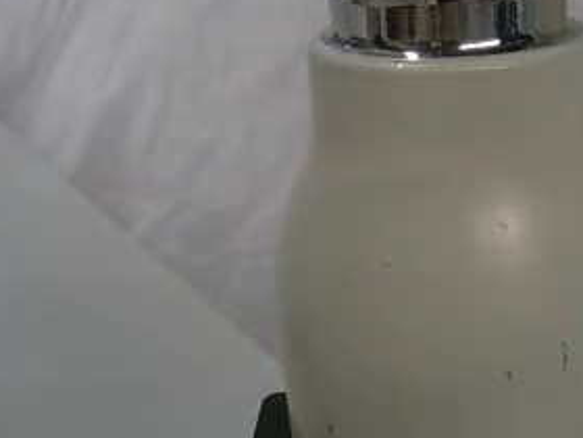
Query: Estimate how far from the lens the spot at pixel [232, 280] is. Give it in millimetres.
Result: around 680 millimetres
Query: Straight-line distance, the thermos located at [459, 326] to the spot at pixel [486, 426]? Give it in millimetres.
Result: around 18 millimetres
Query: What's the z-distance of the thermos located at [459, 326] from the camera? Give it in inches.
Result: around 4.8 inches
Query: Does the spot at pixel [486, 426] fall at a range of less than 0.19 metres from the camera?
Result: yes
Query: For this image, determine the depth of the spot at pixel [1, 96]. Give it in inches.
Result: around 31.7 inches
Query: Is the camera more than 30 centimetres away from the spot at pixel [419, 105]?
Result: no
